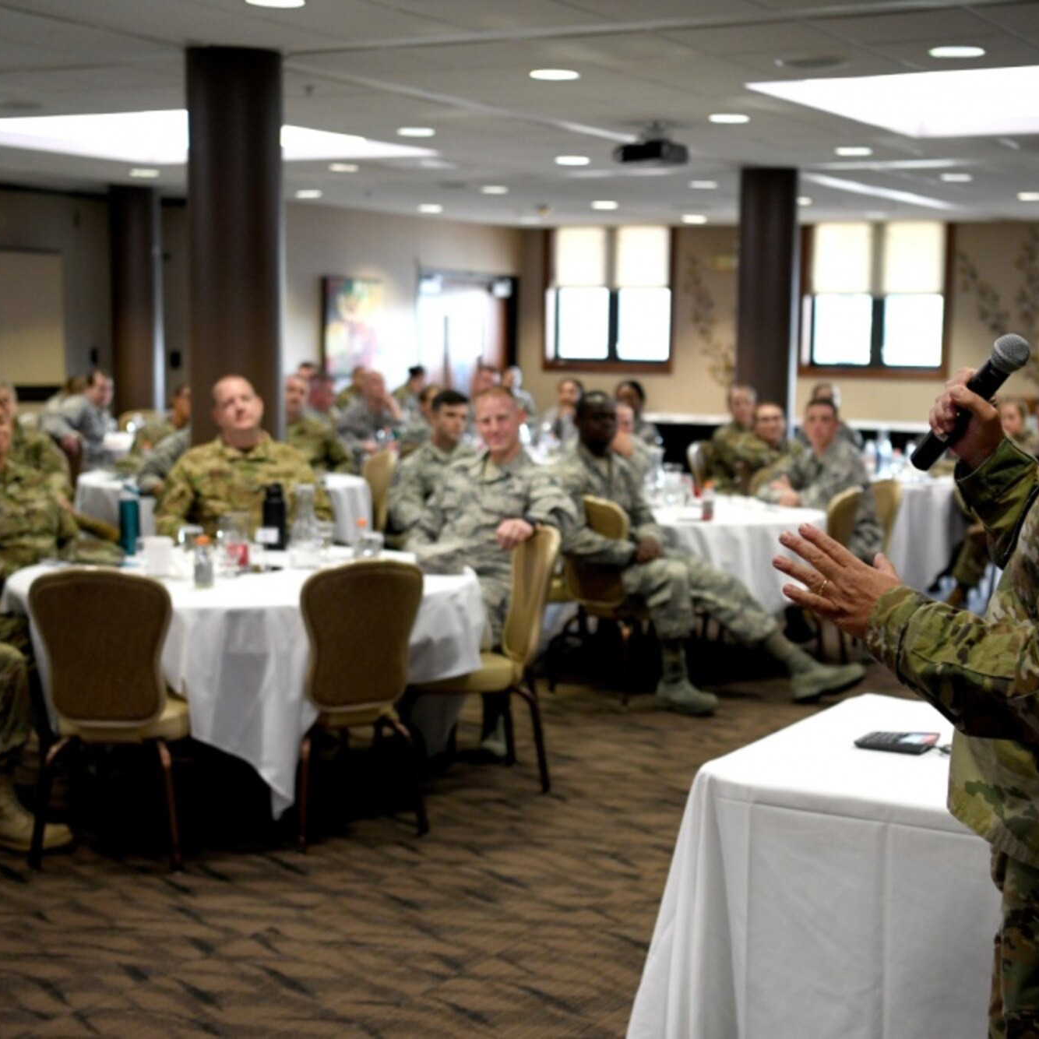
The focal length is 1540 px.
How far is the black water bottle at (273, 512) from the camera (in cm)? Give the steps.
Opposite edges: (273, 483), (275, 548)
Physical size ≈ 26.9 cm
Size in the image = √((275 − 273)² + (548 − 483)²) = 65 px
Depth = focal length × physical size ÷ size in the image = 1540 × 26.9 ÷ 65 = 637.3 cm
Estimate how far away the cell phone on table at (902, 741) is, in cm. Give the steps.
Opposite edges: (854, 742), (937, 744)
Physical size ≈ 17.4 cm
Size in the image = √((937 − 854)² + (744 − 742)²) = 83 px
Depth = focal length × physical size ÷ size in the image = 1540 × 17.4 ÷ 83 = 322.8 cm
